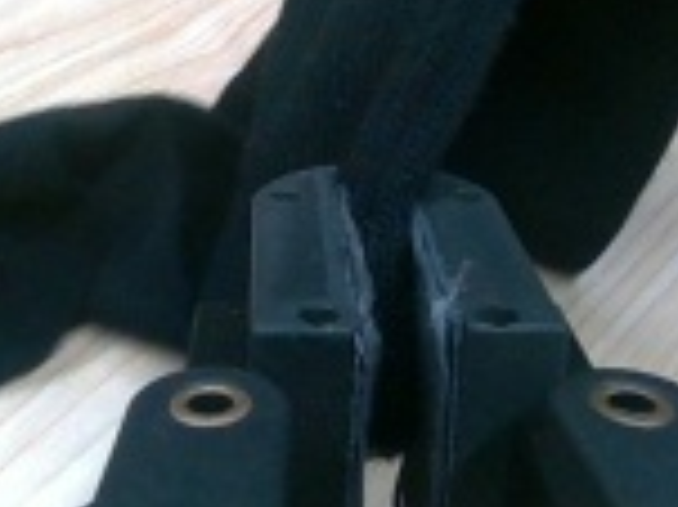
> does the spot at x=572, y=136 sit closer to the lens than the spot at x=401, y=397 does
nope
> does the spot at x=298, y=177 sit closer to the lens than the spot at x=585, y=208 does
yep
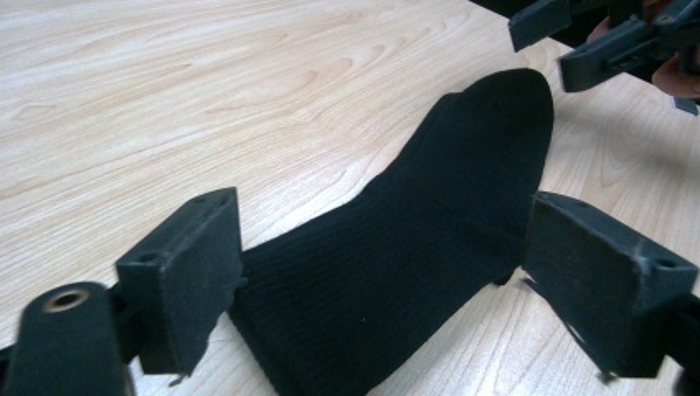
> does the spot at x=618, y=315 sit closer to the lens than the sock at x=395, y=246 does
yep
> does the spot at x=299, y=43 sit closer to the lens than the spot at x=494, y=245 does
nope
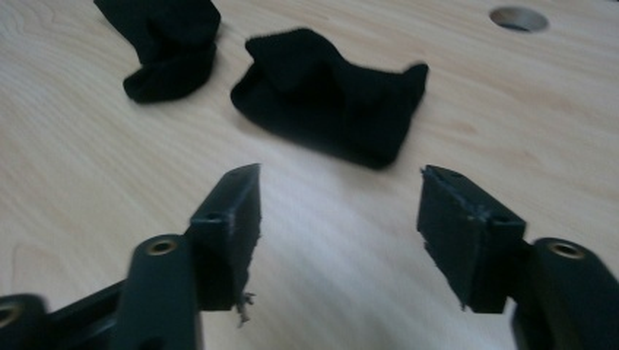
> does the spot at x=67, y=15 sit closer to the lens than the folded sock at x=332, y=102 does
nope
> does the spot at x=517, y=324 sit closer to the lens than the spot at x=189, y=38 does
yep
